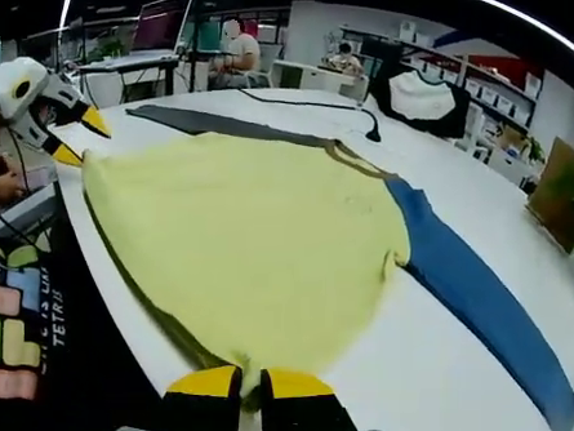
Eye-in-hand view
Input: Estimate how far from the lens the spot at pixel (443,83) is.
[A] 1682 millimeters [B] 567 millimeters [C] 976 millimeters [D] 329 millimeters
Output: [C] 976 millimeters
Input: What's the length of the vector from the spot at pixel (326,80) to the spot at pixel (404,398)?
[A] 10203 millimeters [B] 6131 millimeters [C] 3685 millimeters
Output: [C] 3685 millimeters
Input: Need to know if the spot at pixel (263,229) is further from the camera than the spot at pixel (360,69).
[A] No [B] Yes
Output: [A] No
